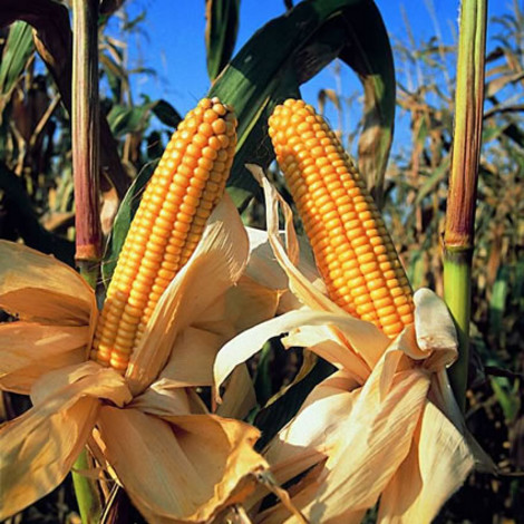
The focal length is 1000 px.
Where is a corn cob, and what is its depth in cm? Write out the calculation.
Location: (166, 227)
Edge pixels: (102, 364), (222, 105)
Apparent size = sqrt((222 - 102)**2 + (364 - 105)**2) = 285 px
True size ~ 18.4 cm
Distance from the camera = focal length * true size / apparent size = 1000 * 18.4 / 285 = 64.6 cm
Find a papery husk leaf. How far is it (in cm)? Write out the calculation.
Location: (193, 293)
Edge pixels: (133, 391), (238, 215)
Apparent size = sqrt((238 - 133)**2 + (391 - 215)**2) = 205 px
True size ~ 13.2 cm
Distance from the camera = focal length * true size / apparent size = 1000 * 13.2 / 205 = 64.4 cm
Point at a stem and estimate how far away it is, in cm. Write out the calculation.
Location: (459, 312)
Edge pixels: (457, 250), (463, 410)
Apparent size = sqrt((463 - 457)**2 + (410 - 250)**2) = 160 px
True size ~ 9.8 cm
Distance from the camera = focal length * true size / apparent size = 1000 * 9.8 / 160 = 61.2 cm
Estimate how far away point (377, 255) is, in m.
0.647
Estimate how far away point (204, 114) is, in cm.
63.2
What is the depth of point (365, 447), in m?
0.590
